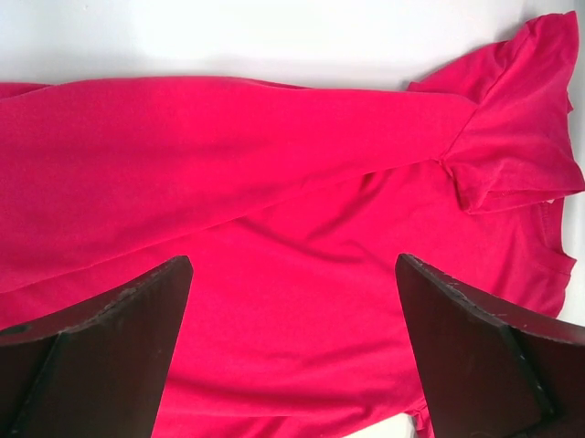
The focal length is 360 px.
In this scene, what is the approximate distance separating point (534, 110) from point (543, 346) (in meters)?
0.403

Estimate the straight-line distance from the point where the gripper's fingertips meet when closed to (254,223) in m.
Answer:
0.120

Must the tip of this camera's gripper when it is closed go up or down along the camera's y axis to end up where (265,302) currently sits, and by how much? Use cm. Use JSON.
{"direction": "down", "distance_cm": 5.0}

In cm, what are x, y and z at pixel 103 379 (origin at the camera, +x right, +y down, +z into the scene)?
(-4.3, 3.9, 8.4)

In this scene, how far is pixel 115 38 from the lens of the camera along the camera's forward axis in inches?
8.88

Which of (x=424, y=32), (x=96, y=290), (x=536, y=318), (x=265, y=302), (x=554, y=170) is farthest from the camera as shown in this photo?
(x=554, y=170)

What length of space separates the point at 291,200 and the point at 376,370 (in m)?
0.178

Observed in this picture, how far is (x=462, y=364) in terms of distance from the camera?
93 mm

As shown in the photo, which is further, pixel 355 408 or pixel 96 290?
pixel 355 408

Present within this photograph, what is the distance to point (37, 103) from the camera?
0.203 m

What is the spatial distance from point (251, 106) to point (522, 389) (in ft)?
0.741

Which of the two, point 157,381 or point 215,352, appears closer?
point 157,381

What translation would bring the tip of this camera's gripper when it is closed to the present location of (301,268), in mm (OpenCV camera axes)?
(11, 26, 136)

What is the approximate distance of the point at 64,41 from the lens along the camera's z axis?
0.705 ft

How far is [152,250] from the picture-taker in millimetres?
238

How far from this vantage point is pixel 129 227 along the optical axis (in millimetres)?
229

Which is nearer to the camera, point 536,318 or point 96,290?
point 536,318

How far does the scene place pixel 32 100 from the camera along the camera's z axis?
20.2cm

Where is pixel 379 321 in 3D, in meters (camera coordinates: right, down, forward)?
(0.082, 0.098, 0.324)

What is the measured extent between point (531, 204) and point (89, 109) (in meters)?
0.432

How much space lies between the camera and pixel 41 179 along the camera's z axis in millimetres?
206

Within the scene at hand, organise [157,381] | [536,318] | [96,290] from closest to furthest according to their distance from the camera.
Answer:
1. [536,318]
2. [157,381]
3. [96,290]

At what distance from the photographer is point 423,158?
32.0cm

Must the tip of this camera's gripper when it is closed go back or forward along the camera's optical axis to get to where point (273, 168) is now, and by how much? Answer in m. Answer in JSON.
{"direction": "forward", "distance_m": 0.113}

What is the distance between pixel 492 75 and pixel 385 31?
12.2 cm

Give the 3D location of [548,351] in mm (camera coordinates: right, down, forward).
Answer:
(44, 24, 61)

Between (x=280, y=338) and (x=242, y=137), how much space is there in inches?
6.12
